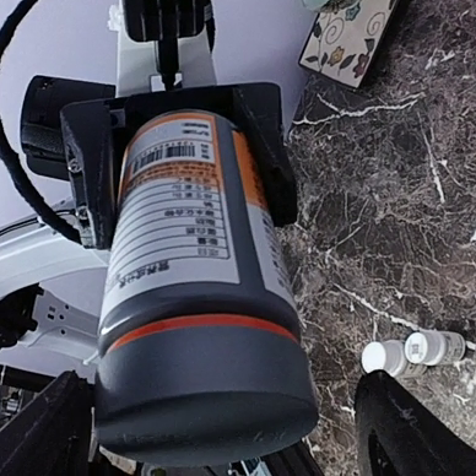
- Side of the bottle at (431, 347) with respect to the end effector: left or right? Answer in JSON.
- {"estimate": "right"}
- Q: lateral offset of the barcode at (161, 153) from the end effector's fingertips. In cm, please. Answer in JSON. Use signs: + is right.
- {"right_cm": -1.9}
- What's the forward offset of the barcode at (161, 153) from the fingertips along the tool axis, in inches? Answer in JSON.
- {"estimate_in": 2.3}
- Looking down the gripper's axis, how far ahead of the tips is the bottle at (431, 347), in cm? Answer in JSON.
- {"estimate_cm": 13.8}
